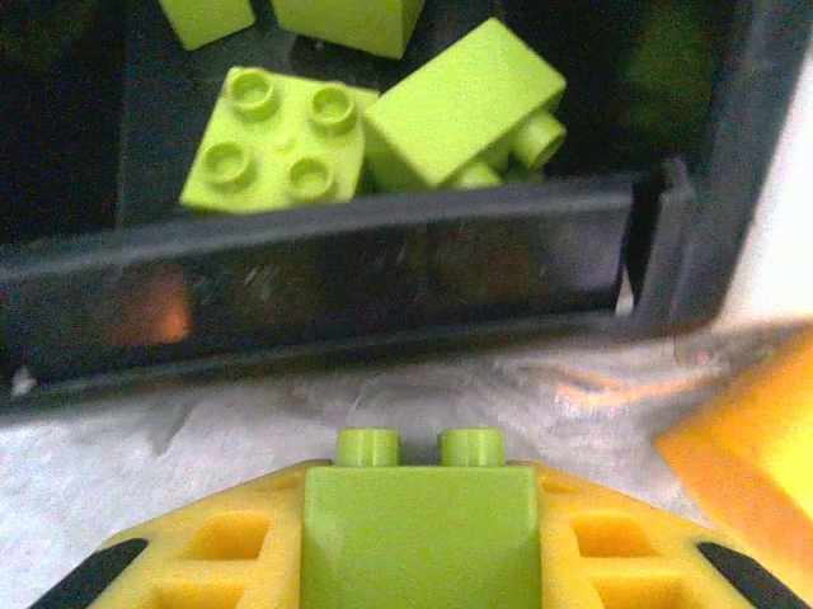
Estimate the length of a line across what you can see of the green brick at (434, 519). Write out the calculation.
Physical size ≈ 3.0 cm
Opposite edges: (304, 519), (537, 519)
Apparent size = 537 - 304 = 233 px
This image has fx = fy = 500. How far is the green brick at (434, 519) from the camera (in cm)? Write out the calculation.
Distance from the camera = focal length · physical size / apparent size = 500 · 3.0 / 233 = 6.4 cm
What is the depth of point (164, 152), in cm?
11.7
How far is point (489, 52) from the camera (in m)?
0.087
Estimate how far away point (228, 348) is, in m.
0.072
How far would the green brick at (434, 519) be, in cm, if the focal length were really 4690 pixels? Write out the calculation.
Distance from the camera = focal length · physical size / apparent size = 4690 · 3.0 / 233 = 60.4 cm
